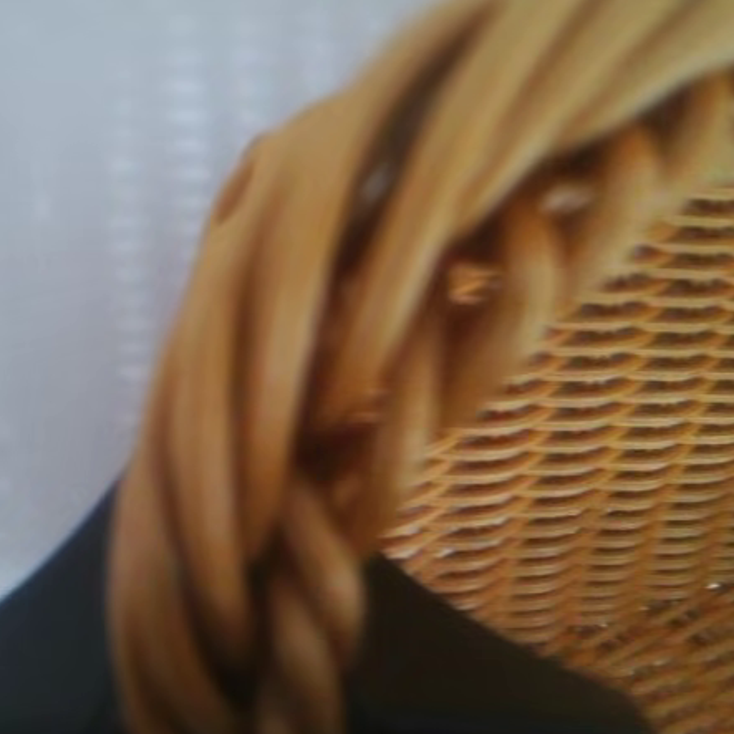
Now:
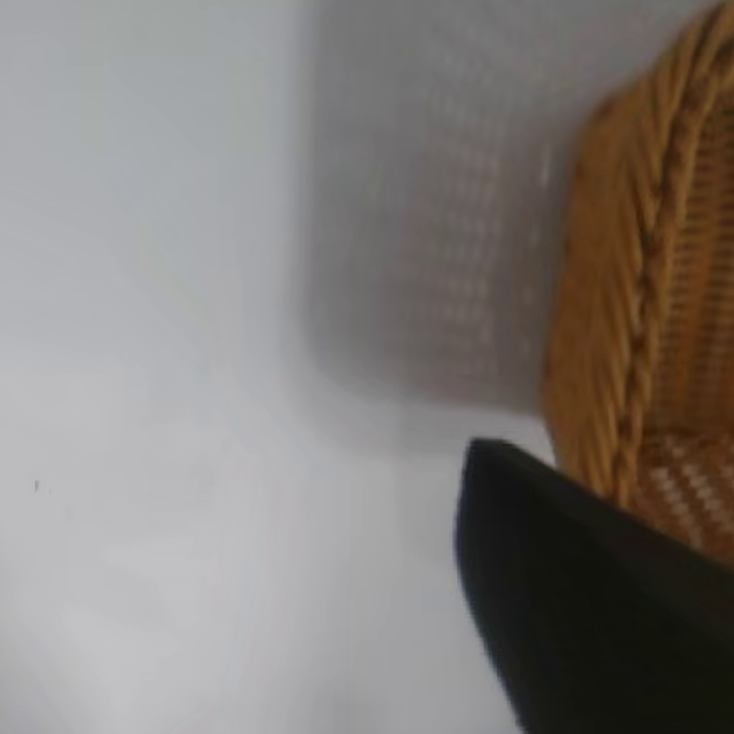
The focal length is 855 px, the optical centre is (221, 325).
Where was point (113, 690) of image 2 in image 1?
out of view
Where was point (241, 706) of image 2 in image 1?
out of view
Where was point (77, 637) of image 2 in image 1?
out of view
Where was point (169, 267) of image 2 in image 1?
out of view
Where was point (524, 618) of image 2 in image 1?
on the gripper
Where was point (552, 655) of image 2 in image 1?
on the gripper
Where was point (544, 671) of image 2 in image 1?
on the gripper
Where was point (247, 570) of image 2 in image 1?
out of view
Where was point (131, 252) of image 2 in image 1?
out of view
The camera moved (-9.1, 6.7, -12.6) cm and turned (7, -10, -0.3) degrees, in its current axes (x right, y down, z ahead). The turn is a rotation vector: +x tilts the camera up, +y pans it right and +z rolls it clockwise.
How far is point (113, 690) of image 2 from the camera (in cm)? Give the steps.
Match in image 1: out of view, so can't triangulate
Depth ≈ 33.3 cm
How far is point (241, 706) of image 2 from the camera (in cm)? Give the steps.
Match in image 1: out of view, so can't triangulate
Depth ≈ 34.3 cm
